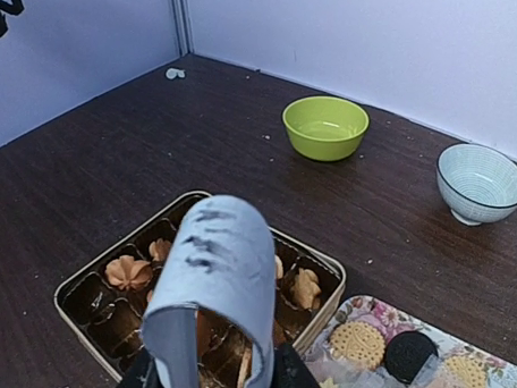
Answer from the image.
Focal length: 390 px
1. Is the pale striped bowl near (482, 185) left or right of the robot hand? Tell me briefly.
Pretty sure it's right.
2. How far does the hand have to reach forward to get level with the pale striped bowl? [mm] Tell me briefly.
268 mm along the approach axis.
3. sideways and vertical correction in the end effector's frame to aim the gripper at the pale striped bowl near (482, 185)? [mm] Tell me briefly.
Shift 316 mm to the right and 98 mm down.
